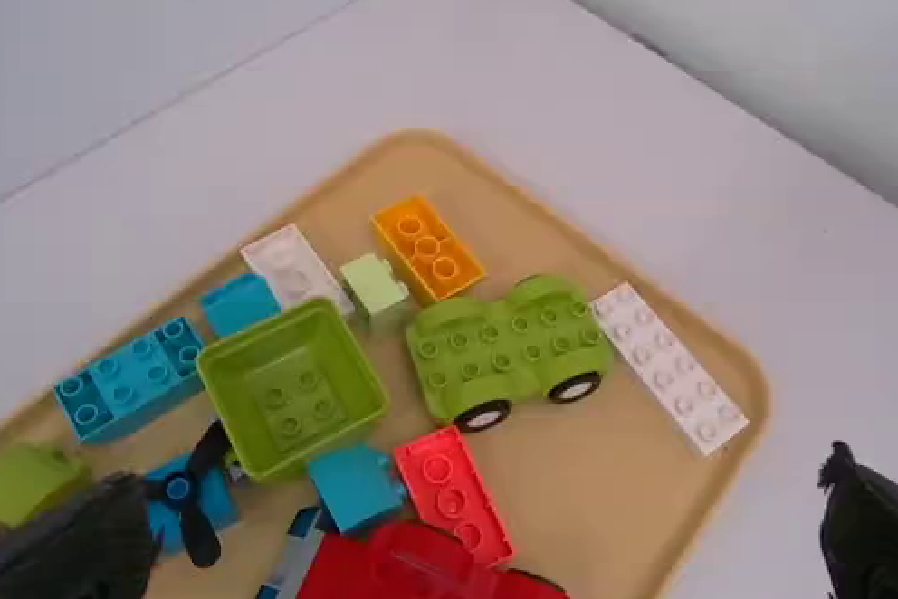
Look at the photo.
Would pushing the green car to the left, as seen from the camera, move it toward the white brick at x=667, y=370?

no

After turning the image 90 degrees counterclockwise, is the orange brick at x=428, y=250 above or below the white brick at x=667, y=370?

below

